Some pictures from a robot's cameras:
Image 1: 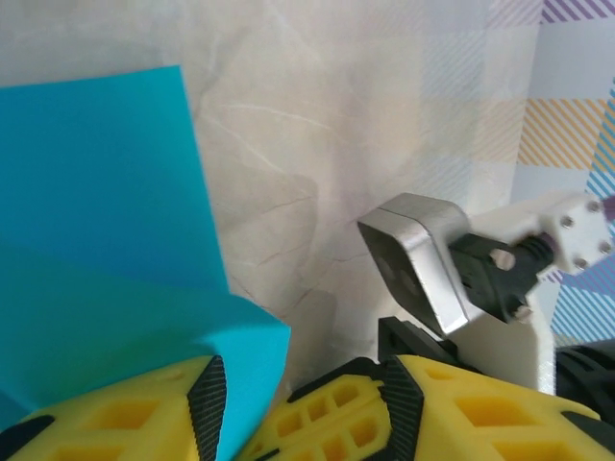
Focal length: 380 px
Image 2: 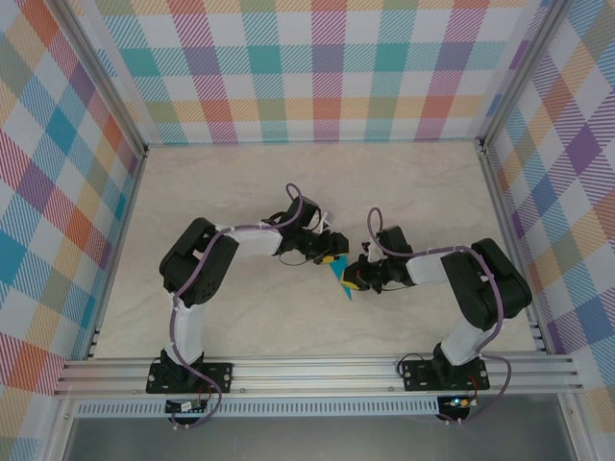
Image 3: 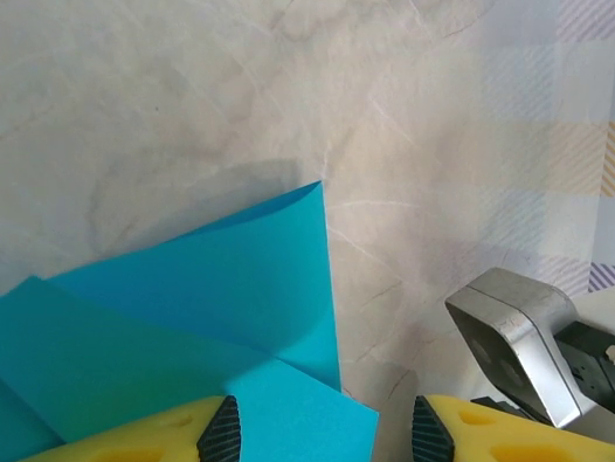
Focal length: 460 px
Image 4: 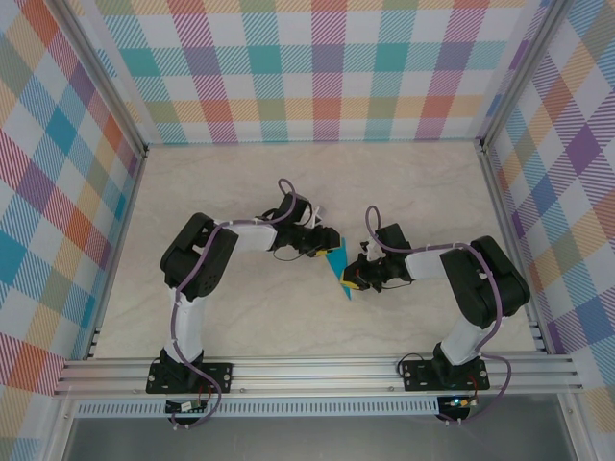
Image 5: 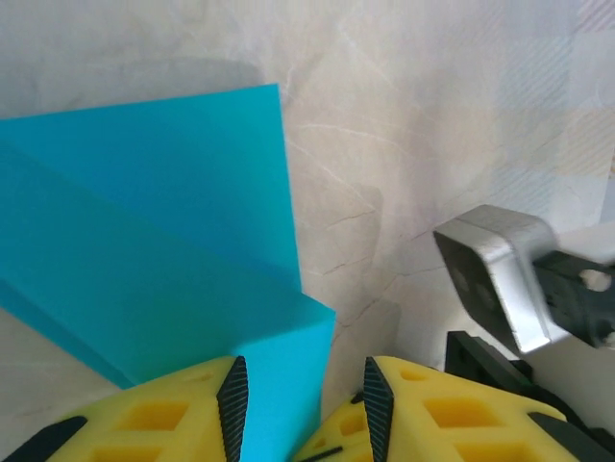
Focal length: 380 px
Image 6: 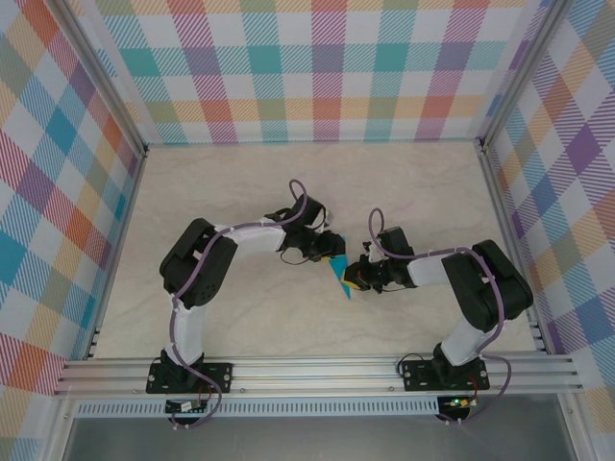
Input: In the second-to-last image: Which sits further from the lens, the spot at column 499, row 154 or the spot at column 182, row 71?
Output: the spot at column 499, row 154
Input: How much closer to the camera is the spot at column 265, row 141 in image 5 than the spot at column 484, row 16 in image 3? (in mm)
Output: 75 millimeters
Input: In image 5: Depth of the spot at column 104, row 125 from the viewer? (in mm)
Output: 74 millimeters
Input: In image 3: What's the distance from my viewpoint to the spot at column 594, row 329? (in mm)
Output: 120 millimeters
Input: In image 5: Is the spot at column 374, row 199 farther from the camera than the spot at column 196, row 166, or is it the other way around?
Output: the spot at column 374, row 199
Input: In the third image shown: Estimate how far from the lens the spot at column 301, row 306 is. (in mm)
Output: 111 millimeters
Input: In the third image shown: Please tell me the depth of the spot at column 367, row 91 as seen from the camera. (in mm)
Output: 124 millimeters
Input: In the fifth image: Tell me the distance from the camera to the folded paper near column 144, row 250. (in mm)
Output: 84 millimeters
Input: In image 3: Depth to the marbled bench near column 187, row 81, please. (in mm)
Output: 82 millimeters
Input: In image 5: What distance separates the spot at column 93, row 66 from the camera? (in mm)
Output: 72 millimeters
